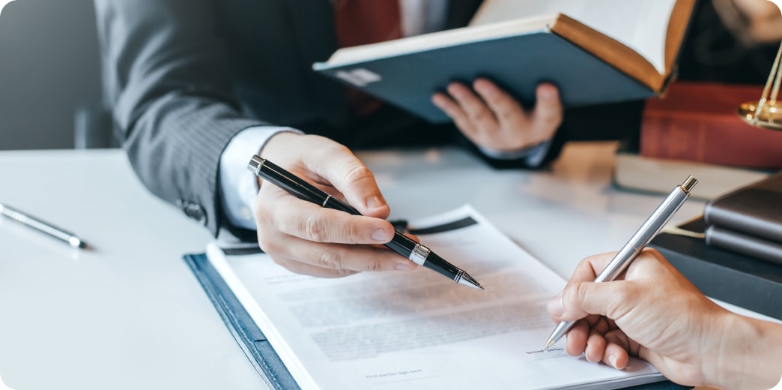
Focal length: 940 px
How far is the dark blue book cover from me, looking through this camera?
620 millimetres.

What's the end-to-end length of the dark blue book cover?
227 millimetres.

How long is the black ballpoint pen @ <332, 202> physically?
135 millimetres.

